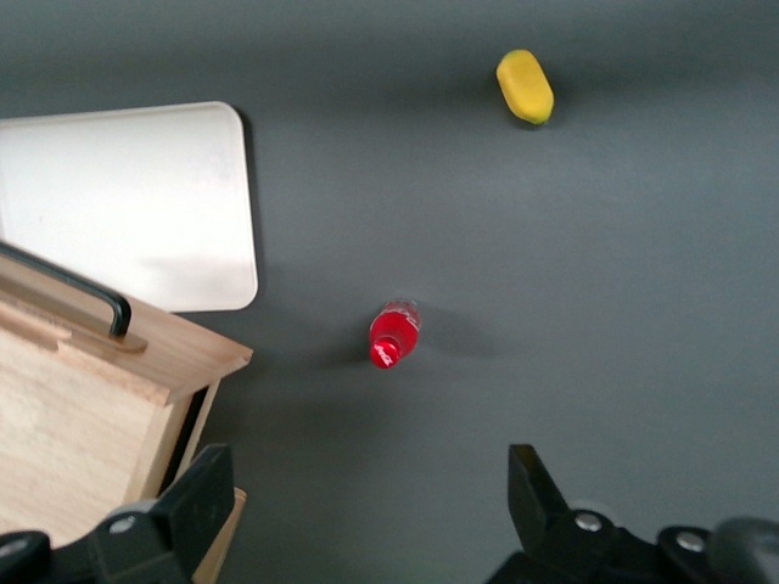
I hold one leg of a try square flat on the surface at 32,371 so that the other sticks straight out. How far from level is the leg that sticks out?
86 deg
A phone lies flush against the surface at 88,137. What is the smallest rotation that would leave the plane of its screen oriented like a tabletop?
0 deg
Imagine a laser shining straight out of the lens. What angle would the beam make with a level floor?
80 deg
